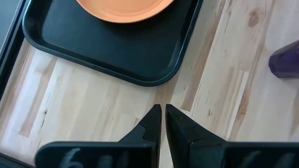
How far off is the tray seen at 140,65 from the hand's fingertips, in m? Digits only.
0.221

